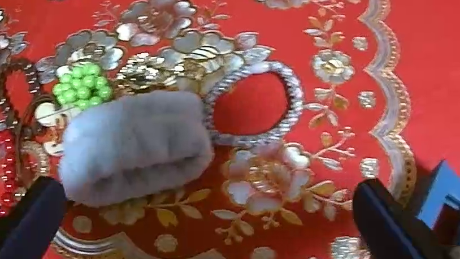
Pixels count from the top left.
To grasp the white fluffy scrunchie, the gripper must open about 55 mm.
